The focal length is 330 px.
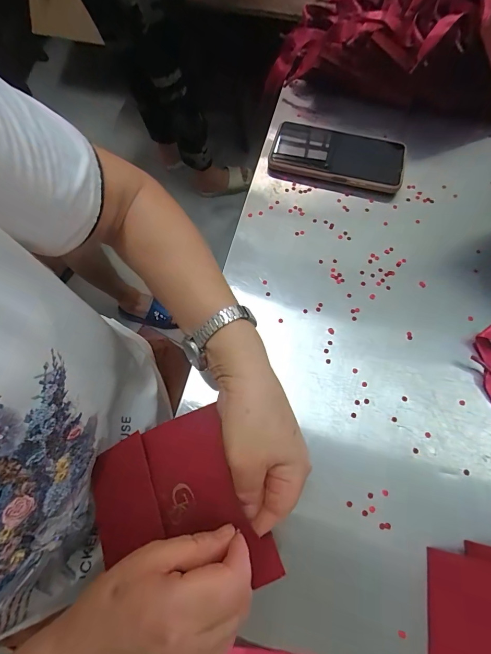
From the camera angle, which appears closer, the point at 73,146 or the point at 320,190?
the point at 73,146

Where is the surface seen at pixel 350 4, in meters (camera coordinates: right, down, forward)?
(0.134, -0.411, 0.411)

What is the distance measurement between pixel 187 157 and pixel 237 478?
119.9 centimetres

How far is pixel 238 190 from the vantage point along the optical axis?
4.375ft

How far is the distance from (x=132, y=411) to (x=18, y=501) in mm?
139

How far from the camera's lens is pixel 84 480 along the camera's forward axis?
0.282 m

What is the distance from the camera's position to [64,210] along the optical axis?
0.227 m

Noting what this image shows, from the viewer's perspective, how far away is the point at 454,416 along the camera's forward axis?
0.998 feet

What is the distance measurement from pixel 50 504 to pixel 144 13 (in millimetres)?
1023

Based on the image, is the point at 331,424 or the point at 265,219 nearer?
the point at 331,424

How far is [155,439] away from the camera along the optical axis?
287 mm

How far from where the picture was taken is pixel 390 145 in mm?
429

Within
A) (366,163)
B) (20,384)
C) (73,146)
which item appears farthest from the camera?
(366,163)

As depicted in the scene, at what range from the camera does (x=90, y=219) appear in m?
0.247

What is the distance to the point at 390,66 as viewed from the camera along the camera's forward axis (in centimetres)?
40.6

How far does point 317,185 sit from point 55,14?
62.04 inches

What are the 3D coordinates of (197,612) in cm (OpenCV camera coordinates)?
(-2.5, 14.8, 17.0)

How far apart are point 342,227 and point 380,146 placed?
15.4 centimetres

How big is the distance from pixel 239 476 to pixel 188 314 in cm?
12.9

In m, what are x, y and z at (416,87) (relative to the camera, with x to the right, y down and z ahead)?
(0.226, -0.317, 0.425)

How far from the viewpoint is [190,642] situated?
0.550 feet

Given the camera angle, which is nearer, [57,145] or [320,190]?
[57,145]

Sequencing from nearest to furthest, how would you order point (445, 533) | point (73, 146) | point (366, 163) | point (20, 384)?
point (20, 384), point (73, 146), point (445, 533), point (366, 163)
